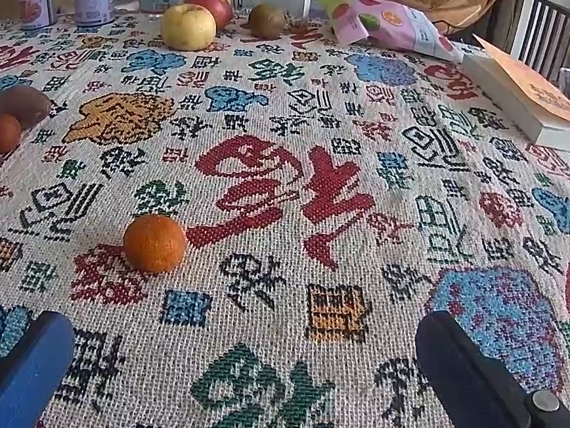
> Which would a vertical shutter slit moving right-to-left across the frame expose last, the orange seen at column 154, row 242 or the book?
the orange
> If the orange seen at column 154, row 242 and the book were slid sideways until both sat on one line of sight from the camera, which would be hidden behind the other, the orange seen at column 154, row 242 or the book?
the book
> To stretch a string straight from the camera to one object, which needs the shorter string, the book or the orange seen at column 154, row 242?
the orange
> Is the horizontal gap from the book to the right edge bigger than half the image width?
no
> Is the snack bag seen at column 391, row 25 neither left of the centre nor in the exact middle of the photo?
yes
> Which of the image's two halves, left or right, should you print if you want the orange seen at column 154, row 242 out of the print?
right
